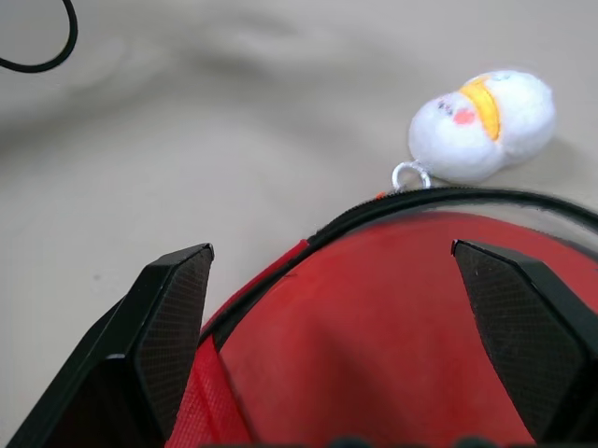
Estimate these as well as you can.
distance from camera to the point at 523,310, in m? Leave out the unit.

0.073

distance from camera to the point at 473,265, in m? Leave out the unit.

0.095

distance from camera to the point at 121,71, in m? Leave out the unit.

0.271

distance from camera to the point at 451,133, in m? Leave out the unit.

0.191

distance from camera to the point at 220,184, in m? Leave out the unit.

0.221

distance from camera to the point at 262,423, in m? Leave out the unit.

0.128

